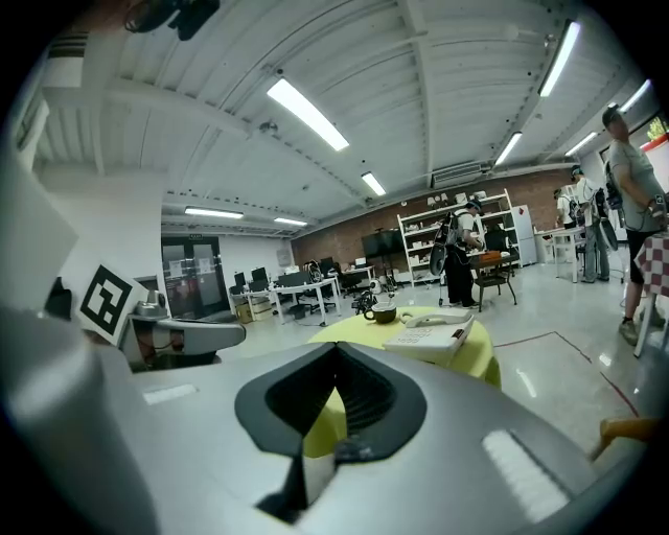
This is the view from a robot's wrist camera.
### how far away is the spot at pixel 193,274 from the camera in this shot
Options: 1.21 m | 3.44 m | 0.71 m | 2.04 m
3.44 m

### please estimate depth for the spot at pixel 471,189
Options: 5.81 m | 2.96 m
2.96 m

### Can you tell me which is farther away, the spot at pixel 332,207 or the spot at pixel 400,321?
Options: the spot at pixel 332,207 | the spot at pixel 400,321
the spot at pixel 332,207

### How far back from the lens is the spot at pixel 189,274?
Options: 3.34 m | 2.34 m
3.34 m

